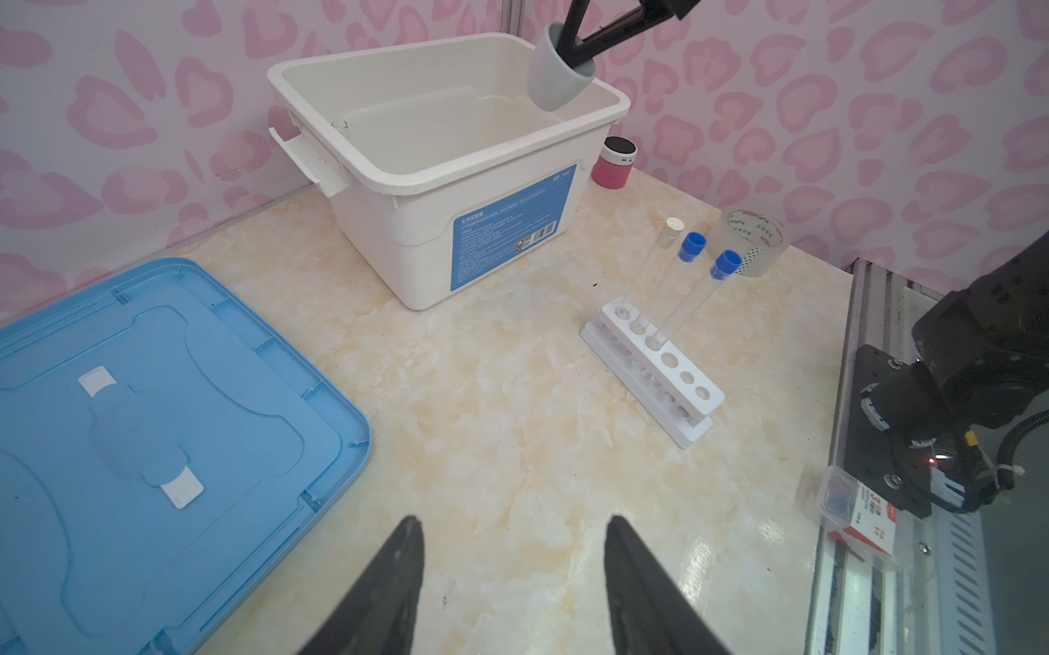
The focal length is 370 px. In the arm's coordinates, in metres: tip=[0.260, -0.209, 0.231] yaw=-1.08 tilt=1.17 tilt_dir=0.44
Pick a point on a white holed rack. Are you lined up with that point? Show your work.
White holed rack: pixel (675, 385)
Going straight down, the gripper lands at: (471, 614)
Gap right in the image ≈ 0.181 m
Gap up in the image ≈ 0.160 m
Image right, in the arm's axes = (cos(yaw), sin(yaw)) = (cos(-1.08), sin(-1.08)) = (0.471, -0.882)
Image up, in the arm's axes = (-sin(yaw), cos(yaw)) = (0.882, 0.471)
Move = gap right · image right + gap up · image up = 0.181 · (0.471, -0.882) + 0.160 · (0.882, 0.471) = (0.226, -0.084) m
Target = tip + move = (0.260, -0.209) + (0.226, -0.084) = (0.486, -0.293) m
Length of the move = √(0.226² + (-0.084)²) = 0.241 m
Lined up (within 0.02 m)? 0.241 ≥ 0.02, so no
